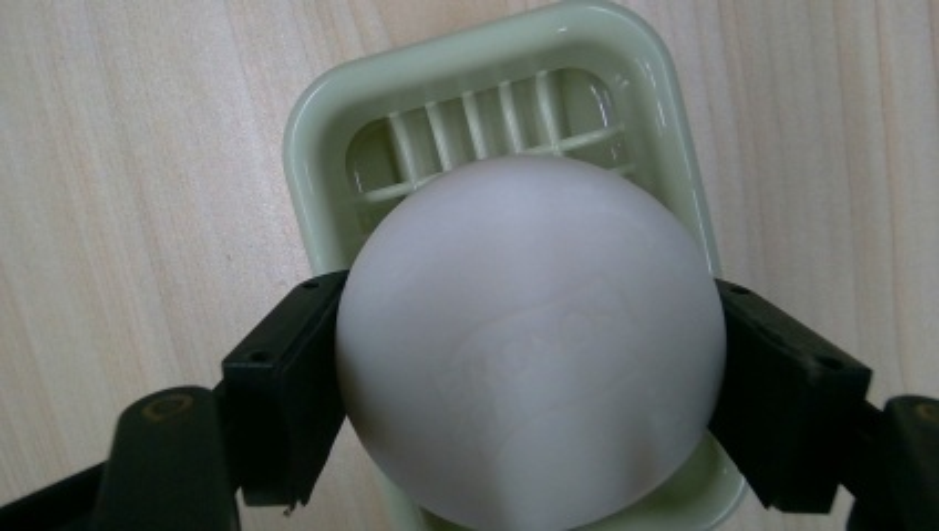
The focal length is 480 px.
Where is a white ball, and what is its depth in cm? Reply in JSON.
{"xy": [530, 332], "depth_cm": 6.6}
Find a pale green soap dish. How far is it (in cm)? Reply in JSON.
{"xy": [550, 82], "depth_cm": 10.7}
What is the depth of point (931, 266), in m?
0.136
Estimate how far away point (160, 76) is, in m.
0.132
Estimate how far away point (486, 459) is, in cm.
6.9
